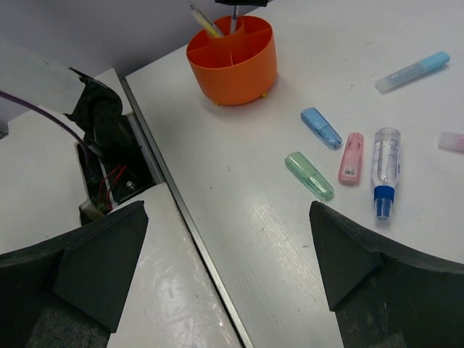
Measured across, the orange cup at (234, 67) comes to 136 millimeters.
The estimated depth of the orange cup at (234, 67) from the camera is 428 millimeters.
